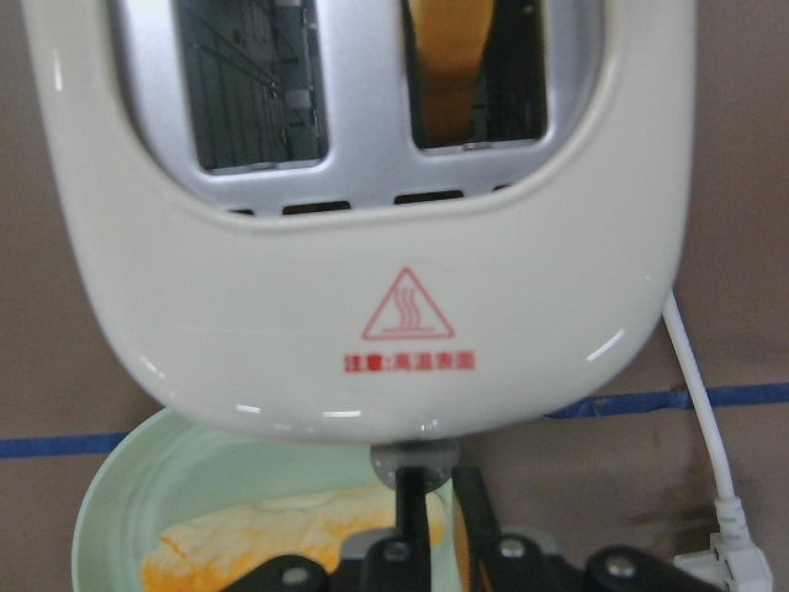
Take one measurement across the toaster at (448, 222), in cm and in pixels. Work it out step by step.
Physical size: about 12.2 cm
Edge pixels: (67, 222), (684, 222)
Size in the image = 684 - 67 = 617 px
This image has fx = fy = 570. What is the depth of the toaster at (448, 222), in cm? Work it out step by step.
Depth = focal length * physical size / size in the image = 570 * 12.2 / 617 = 11.3 cm
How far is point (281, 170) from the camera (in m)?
0.112
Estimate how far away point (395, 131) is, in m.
0.109
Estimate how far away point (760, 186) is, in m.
0.261
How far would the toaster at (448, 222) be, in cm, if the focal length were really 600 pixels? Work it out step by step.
Depth = focal length * physical size / size in the image = 600 * 12.2 / 617 = 11.9 cm
